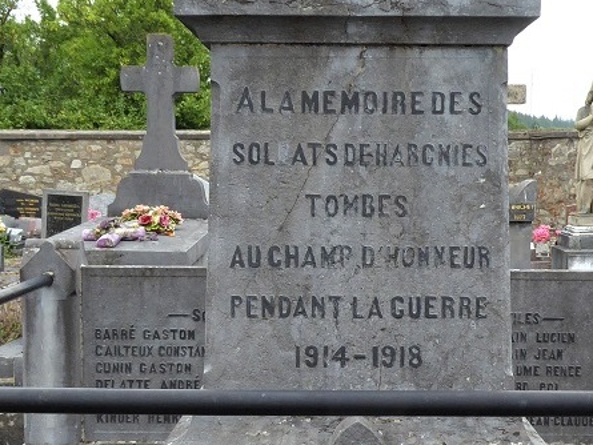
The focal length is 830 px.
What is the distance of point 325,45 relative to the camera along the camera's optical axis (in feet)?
8.39

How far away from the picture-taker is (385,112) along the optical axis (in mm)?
2560

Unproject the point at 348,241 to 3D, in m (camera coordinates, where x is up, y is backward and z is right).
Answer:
(-0.06, -2.58, 0.16)

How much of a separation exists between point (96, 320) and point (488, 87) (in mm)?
2629

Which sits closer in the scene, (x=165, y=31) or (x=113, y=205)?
(x=113, y=205)

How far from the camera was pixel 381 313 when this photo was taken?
8.42 ft

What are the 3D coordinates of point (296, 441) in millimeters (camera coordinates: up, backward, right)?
(-666, -2474, 0)

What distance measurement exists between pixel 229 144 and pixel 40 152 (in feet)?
57.4

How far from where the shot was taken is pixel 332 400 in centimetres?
172

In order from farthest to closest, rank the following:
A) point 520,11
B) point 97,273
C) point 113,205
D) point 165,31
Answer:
point 165,31 > point 113,205 > point 97,273 > point 520,11

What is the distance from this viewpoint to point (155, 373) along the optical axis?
14.3ft

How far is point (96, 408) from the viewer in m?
1.73

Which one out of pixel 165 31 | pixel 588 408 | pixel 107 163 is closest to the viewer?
pixel 588 408

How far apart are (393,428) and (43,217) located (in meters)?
13.3

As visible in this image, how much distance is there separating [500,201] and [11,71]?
99.7 feet

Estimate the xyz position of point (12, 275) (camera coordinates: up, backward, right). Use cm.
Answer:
(-83, -1298, -434)

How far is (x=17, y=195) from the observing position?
1756cm

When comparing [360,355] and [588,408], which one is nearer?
[588,408]

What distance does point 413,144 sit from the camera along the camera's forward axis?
2.56 meters

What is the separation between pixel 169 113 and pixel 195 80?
0.62 m

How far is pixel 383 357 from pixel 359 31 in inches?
39.0

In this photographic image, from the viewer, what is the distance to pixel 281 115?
2.58 metres

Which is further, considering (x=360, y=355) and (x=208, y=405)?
(x=360, y=355)
